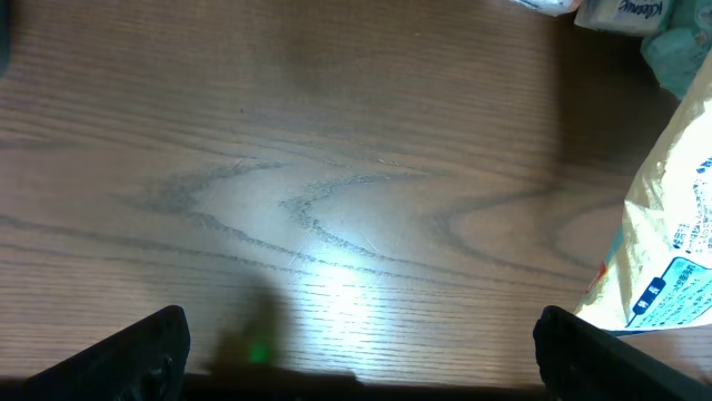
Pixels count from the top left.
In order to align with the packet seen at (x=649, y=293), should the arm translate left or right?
right
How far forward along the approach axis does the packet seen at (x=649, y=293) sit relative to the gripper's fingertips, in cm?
7.1 cm
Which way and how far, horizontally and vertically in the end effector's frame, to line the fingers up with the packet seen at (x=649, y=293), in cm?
14.8 cm right and 4.9 cm down
